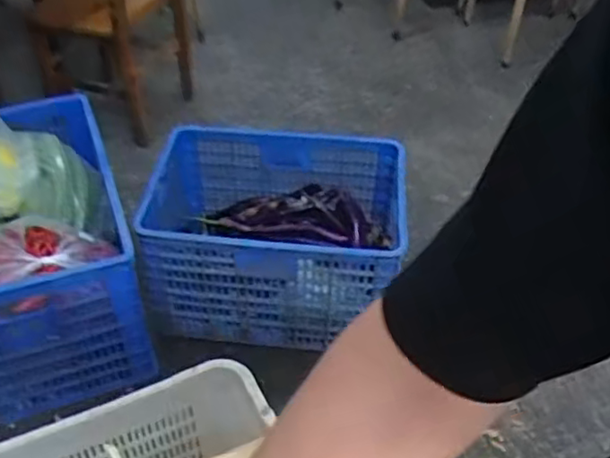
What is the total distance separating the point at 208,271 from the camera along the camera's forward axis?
4.867 ft

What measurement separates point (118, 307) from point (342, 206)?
67.6 centimetres

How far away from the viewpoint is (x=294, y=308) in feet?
4.984

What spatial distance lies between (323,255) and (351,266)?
64 mm

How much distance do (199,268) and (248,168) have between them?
0.363m

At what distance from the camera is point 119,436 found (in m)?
1.200

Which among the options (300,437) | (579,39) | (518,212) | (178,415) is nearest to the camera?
(579,39)

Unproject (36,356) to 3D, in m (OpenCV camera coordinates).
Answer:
(-0.572, 0.272, 1.363)

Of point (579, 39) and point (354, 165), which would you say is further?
point (354, 165)

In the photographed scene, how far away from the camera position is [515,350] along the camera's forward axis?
0.909 ft

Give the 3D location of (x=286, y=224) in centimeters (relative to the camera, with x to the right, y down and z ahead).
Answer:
(-5.0, -1.1, 176.0)

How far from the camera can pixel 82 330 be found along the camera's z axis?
1.363m

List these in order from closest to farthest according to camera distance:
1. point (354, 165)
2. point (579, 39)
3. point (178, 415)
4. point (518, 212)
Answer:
point (579, 39)
point (518, 212)
point (178, 415)
point (354, 165)

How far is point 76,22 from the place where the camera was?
197.2 cm

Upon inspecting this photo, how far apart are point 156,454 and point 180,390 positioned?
0.618ft

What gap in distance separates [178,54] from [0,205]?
1.142 meters

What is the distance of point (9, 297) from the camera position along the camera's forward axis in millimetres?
1227

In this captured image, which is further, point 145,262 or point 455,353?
point 145,262

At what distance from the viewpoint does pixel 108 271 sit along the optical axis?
129.9 cm

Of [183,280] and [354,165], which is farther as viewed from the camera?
[354,165]

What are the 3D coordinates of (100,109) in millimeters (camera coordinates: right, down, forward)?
(-699, -411, 2205)

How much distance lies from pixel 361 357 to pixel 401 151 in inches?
55.04

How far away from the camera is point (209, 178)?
172.4 cm
